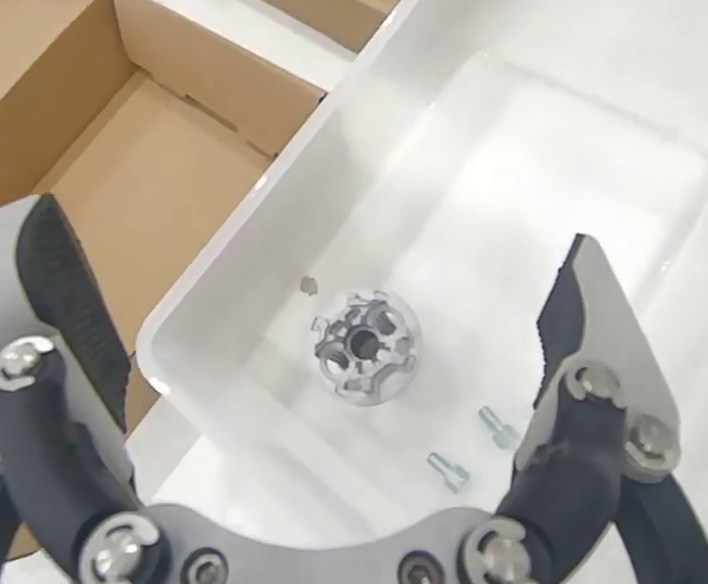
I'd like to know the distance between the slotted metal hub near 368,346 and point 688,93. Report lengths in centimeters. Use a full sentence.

The estimated distance from point 688,93 to the slotted metal hub near 368,346 is 23.6 cm.

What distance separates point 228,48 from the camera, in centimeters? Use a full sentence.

In this image, the depth of point 228,48 is roughly 29.1 cm.

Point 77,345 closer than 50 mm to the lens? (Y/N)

N.

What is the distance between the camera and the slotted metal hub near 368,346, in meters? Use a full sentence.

In this image, the depth of the slotted metal hub near 368,346 is roughly 0.285 m.

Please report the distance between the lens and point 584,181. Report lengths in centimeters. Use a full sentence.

Measured from the camera, point 584,181 is 33.0 cm away.

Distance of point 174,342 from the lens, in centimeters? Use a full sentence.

The depth of point 174,342 is 26.0 cm.

